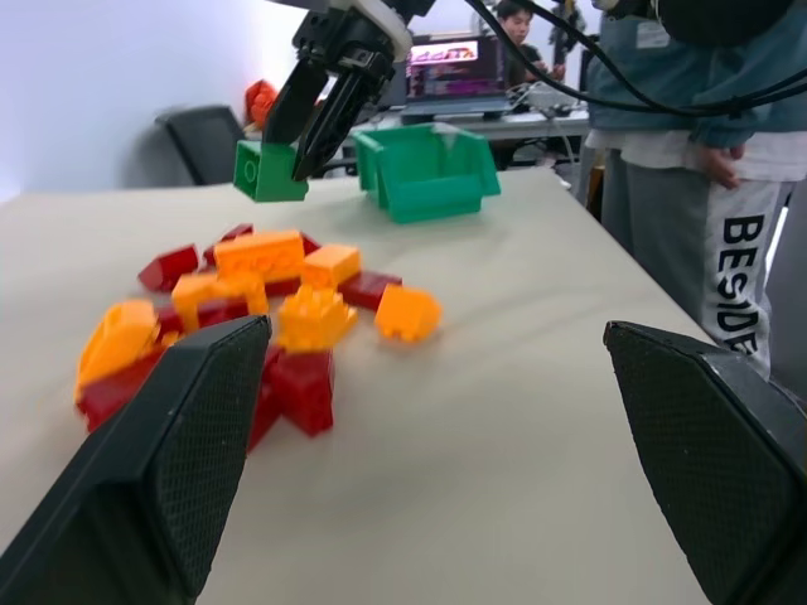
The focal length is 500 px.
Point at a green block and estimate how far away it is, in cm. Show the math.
Location: (265, 164)
Endpoints: (271, 144), (271, 201)
Span in pixels = 201 - 144 = 57 px
True span ≈ 3.8 cm
Depth = focal length * true span / span in pixels = 500 * 3.8 / 57 = 33.3 cm
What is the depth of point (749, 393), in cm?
6.6
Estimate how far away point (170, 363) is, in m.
0.072
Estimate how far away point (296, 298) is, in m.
0.318
